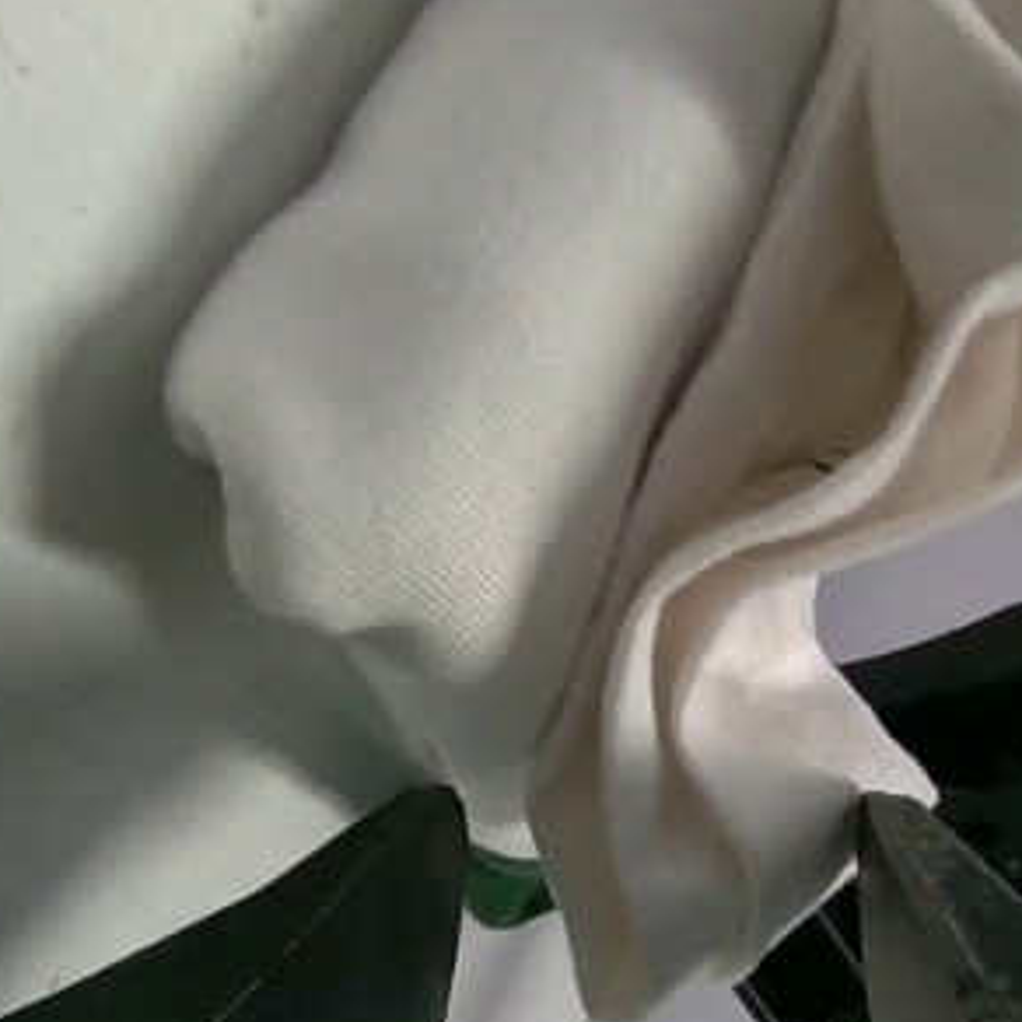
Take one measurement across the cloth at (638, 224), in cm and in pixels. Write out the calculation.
Physical span ≈ 6.7 cm
Edges: (403, 51), (1006, 495)
Span in pixels = √((1006 − 403)² + (495 − 51)²) = 749 px
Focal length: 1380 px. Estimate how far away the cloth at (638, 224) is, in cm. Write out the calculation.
Depth = focal length × physical span / span in pixels = 1380 × 6.7 / 749 = 12.3 cm
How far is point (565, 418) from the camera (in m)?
0.114
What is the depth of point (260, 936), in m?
0.099
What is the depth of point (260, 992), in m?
0.089
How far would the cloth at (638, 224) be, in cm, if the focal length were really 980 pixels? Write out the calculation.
Depth = focal length × physical span / span in pixels = 980 × 6.7 / 749 = 8.8 cm
